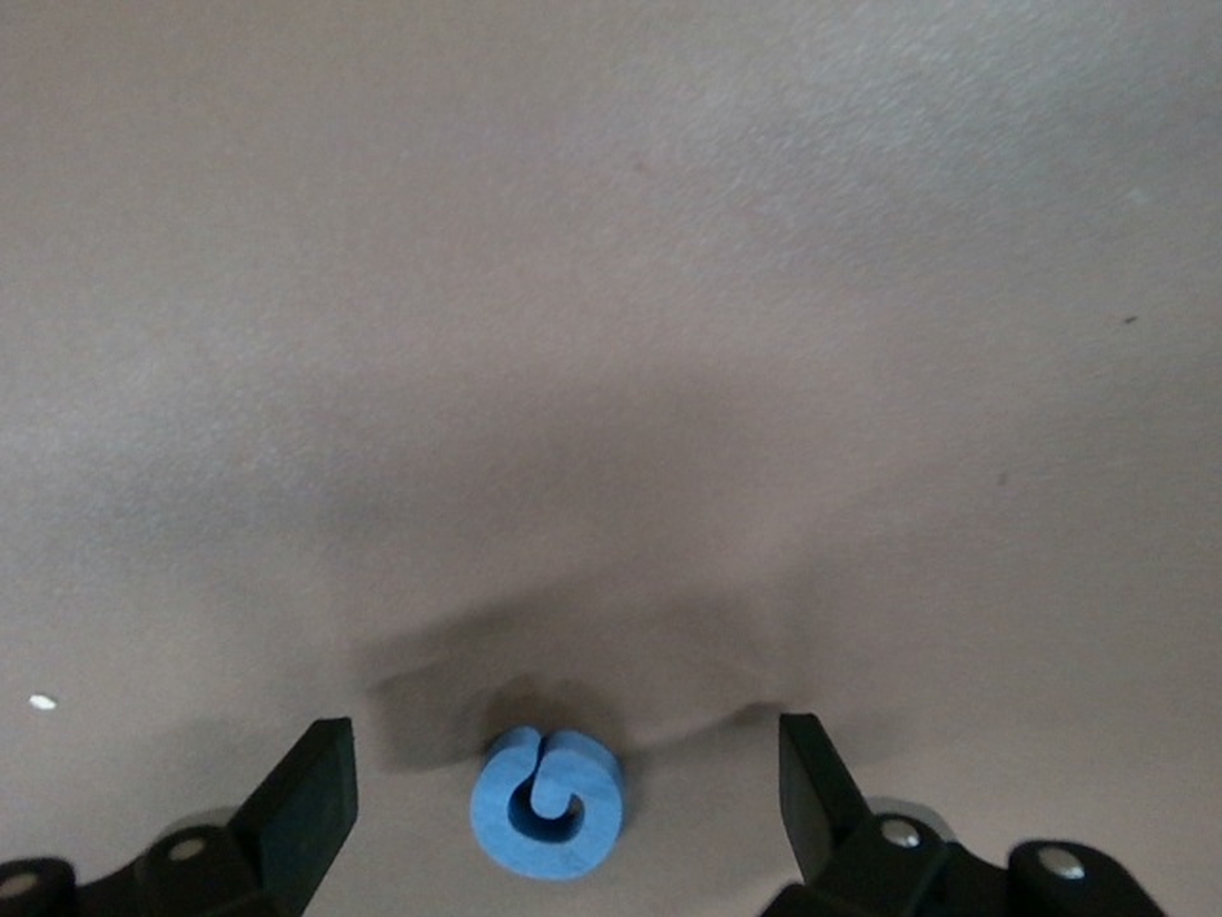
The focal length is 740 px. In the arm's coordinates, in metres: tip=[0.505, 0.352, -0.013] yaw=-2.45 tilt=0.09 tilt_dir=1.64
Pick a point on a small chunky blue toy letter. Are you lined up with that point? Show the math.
Small chunky blue toy letter: at (548, 793)
Spot straight below the gripper: (566, 730)
Gap right in the picture ≈ -0.002 m
Gap up in the picture ≈ -0.004 m
Picture right, in the arm's axes = (cos(yaw), sin(yaw)) = (cos(-2.45), sin(-2.45)) = (-0.770, -0.638)
Picture up, in the arm's axes = (-sin(yaw), cos(yaw)) = (0.638, -0.770)
Move = gap right · picture right + gap up · picture up = -0.002 · (-0.770, -0.638) + (-0.004) · (0.638, -0.770) = (-0.001, 0.004) m
New position = tip + move = (0.505, 0.352) + (-0.001, 0.004) = (0.504, 0.356) m
Distance to move = √((-0.001)² + 0.004²) = 0.004 m
Lined up (within 0.02 m)? 0.004 < 0.02, so yes
